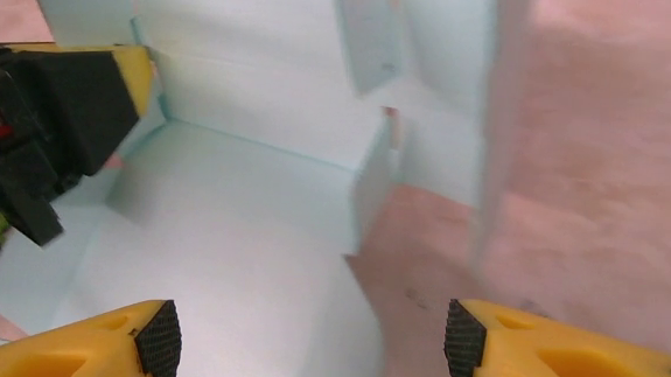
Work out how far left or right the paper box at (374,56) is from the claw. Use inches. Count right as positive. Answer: 0.8
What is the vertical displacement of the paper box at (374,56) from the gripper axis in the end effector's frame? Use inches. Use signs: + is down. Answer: -1.4
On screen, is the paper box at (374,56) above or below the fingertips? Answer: above
